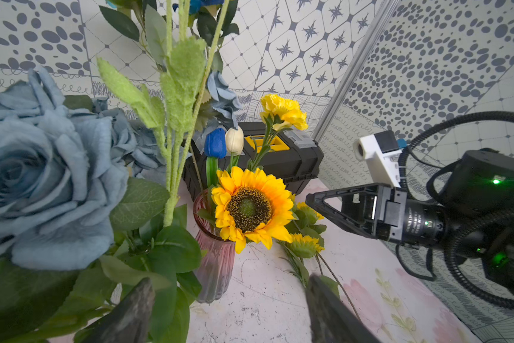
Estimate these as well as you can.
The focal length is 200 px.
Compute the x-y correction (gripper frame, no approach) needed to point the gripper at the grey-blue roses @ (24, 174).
Left by 0.099 m / up by 0.044 m.

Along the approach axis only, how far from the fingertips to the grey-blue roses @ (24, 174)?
0.024 m.

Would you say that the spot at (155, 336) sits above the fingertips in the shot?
No.

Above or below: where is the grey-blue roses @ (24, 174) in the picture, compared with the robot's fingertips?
Above.

